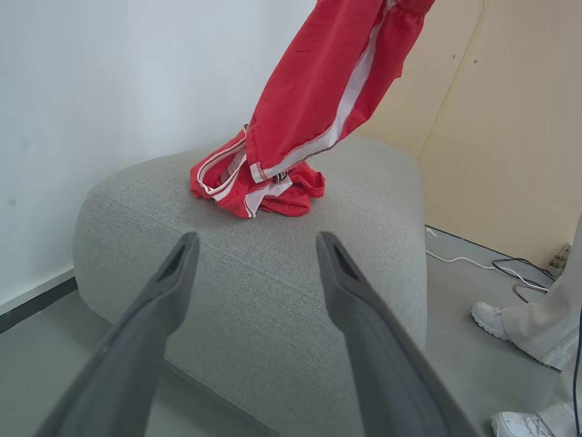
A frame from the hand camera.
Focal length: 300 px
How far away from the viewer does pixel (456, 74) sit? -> About 50 inches from the camera.
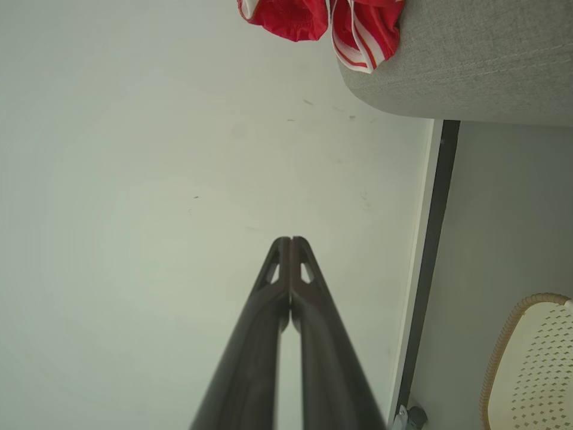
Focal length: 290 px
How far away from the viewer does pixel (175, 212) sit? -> About 25 inches from the camera.
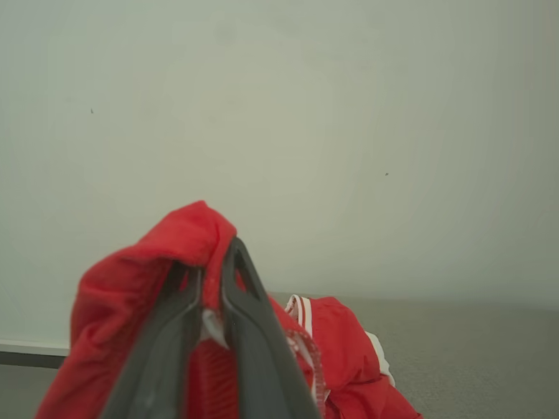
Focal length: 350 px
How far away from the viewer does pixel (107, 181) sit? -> About 24 inches from the camera.
